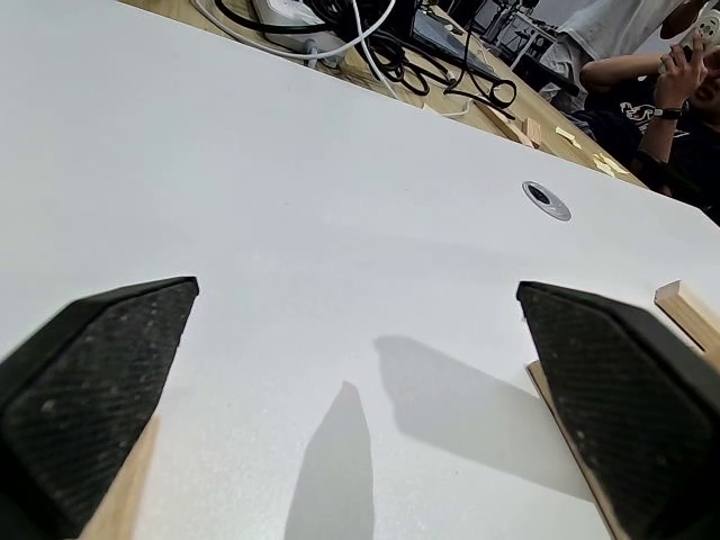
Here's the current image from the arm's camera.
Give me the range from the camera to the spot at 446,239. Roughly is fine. roughly 235 millimeters
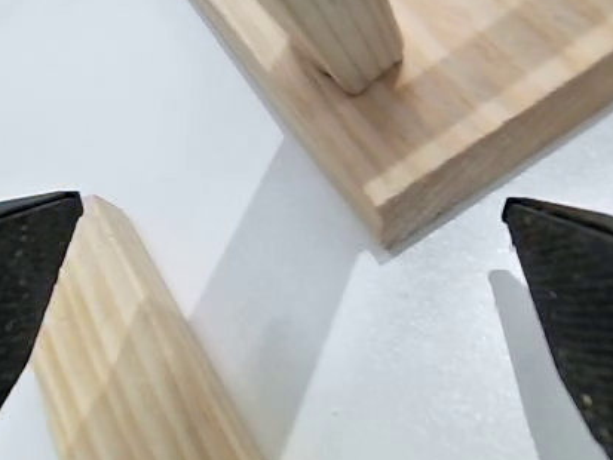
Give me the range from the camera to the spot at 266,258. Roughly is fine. roughly 138 millimeters
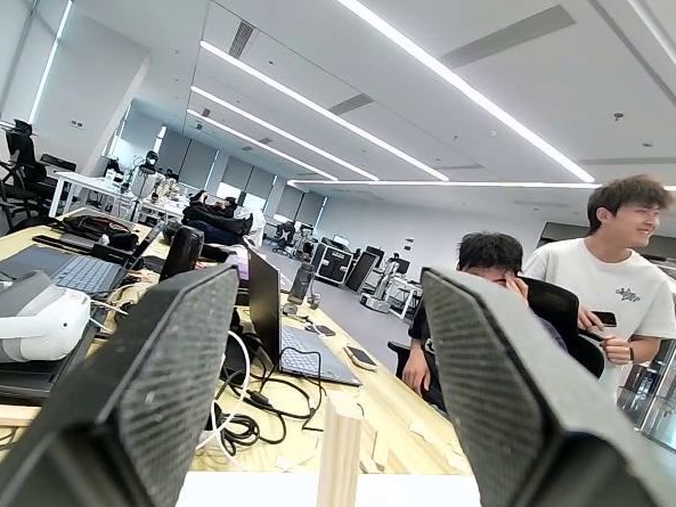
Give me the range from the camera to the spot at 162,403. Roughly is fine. roughly 60 millimeters
